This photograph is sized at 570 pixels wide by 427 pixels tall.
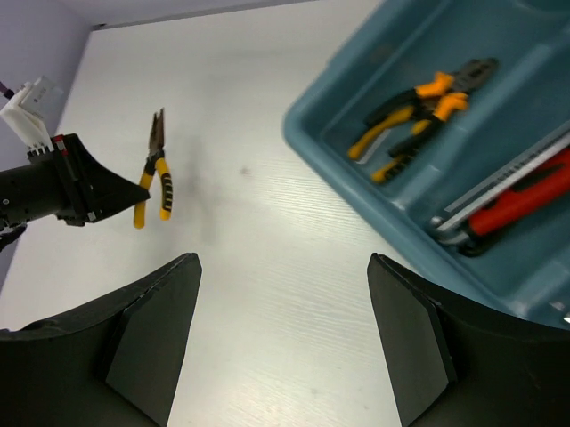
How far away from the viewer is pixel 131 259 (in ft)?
1.722

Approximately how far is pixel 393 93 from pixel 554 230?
0.194 meters

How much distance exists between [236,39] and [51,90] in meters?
0.286

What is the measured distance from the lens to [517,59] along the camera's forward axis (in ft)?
1.119

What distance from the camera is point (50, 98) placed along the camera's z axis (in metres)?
0.352

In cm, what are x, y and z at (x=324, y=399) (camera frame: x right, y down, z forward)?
(4.4, 19.2, 35.6)

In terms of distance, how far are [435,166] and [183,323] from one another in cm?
26.3

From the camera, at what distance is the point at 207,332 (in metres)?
0.437

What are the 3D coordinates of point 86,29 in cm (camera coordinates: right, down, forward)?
(-42.3, -39.6, 75.2)

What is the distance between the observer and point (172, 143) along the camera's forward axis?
1.782ft

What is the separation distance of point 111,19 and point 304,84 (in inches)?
20.03

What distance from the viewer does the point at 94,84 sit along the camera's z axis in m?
0.683

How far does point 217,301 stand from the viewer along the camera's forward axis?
440 mm

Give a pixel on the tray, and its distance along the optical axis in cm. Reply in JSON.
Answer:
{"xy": [313, 133], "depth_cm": 34.6}

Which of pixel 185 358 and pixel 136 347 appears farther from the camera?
pixel 185 358

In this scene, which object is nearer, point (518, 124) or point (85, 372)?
point (85, 372)

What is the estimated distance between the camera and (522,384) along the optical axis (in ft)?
0.179

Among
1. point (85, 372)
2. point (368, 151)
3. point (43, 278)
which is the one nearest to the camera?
point (85, 372)
